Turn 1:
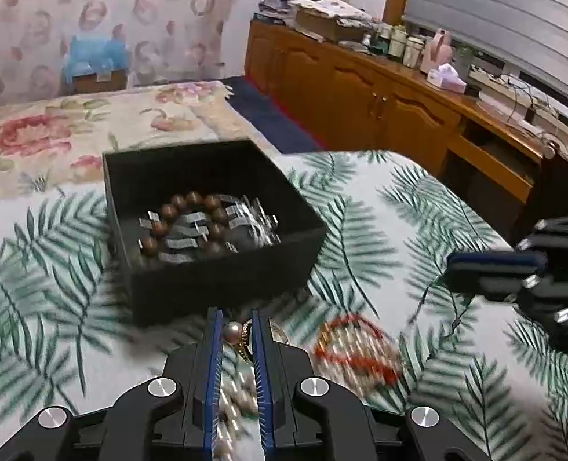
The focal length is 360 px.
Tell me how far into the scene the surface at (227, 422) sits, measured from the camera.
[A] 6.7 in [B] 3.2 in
A
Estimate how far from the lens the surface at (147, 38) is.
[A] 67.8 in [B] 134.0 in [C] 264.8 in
A
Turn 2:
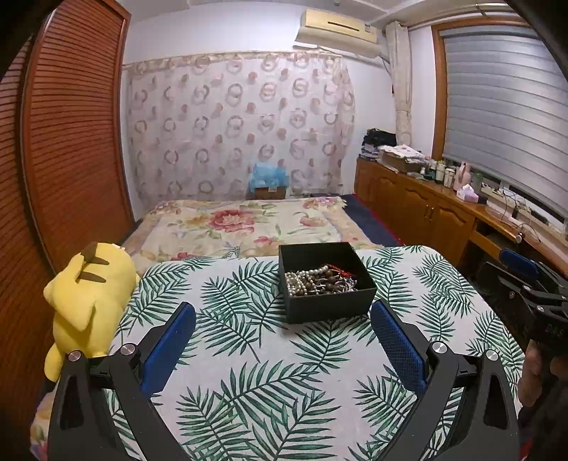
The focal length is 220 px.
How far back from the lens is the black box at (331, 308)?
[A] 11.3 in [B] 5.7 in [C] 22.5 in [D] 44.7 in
A
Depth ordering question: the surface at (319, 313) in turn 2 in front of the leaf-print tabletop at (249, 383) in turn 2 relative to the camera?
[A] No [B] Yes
A
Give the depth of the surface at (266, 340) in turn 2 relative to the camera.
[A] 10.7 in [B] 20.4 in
A
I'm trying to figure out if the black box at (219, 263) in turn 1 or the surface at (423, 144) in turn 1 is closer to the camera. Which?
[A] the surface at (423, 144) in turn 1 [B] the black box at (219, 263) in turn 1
B
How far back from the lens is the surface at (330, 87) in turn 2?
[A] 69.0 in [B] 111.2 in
A
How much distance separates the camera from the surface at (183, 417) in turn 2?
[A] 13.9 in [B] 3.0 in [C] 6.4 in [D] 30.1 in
C
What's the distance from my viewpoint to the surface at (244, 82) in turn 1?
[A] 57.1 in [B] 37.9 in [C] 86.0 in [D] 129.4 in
A
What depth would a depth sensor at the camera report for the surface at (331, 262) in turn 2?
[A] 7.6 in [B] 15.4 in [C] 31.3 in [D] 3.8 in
B
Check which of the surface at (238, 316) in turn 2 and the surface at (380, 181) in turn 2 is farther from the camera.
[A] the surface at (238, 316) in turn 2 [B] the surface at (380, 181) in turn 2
B
